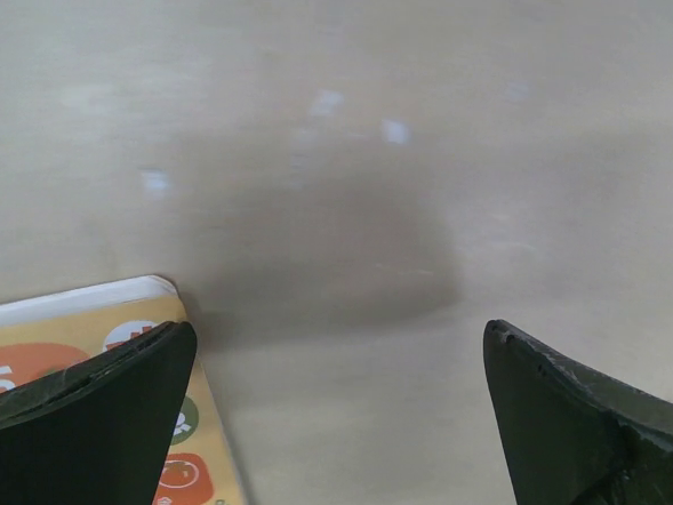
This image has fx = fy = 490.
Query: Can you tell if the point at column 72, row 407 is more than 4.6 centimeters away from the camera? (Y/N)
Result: Y
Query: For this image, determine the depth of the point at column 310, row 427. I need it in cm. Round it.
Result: 18 centimeters
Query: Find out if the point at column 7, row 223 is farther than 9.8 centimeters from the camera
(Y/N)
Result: Y
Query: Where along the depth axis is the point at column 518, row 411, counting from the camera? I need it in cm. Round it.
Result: 12 centimeters
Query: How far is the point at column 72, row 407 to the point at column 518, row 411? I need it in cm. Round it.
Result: 9 centimeters
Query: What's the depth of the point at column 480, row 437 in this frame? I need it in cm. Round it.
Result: 19 centimeters
